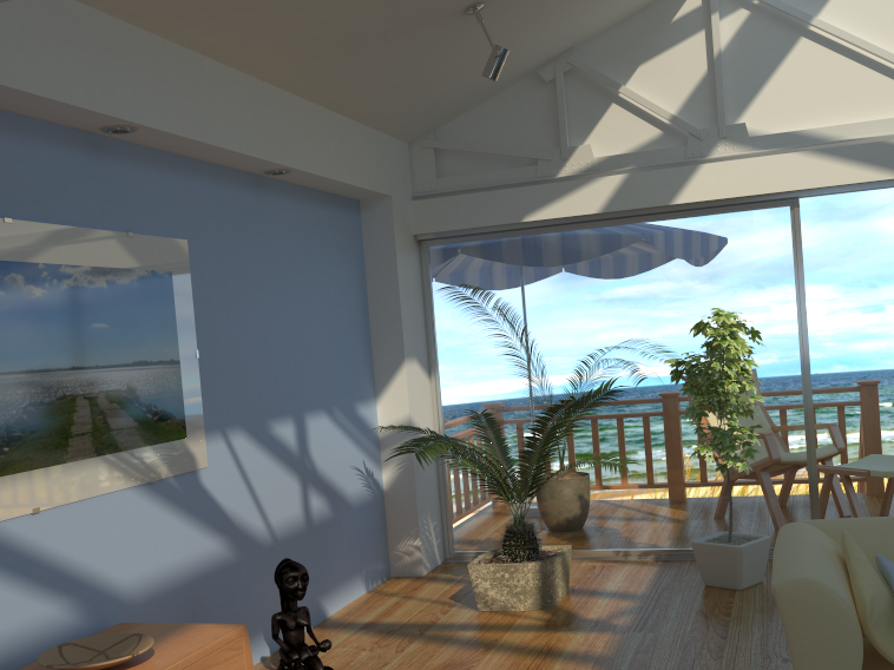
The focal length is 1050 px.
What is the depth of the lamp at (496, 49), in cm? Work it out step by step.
Endpoints: (475, 3), (496, 81)
True size ~ 37.5 cm
Size in pixels = sqrt((496 - 475)**2 + (81 - 3)**2) = 81 px
Distance = focal length * true size / size in pixels = 1050 * 37.5 / 81 = 486.1 cm
